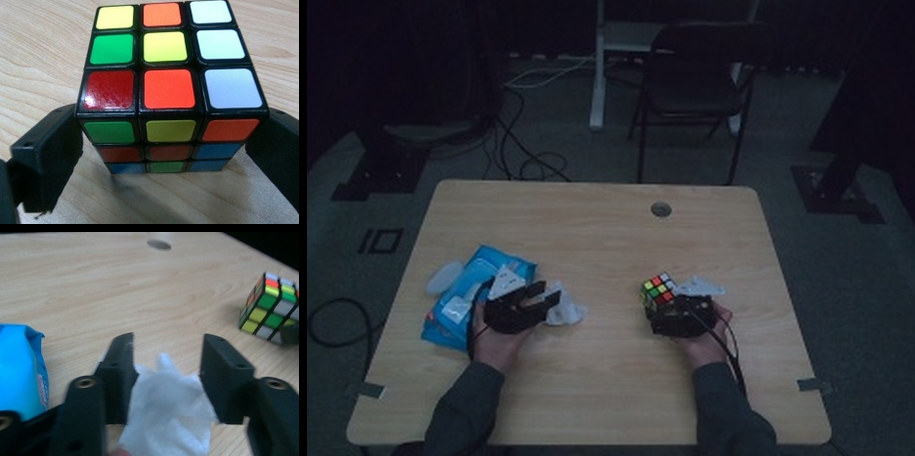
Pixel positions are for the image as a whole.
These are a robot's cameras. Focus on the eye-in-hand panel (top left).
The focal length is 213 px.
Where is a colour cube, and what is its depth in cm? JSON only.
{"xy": [170, 81], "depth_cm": 6.3}
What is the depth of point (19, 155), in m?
0.055
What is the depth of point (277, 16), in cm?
16.8
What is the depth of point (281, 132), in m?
0.067
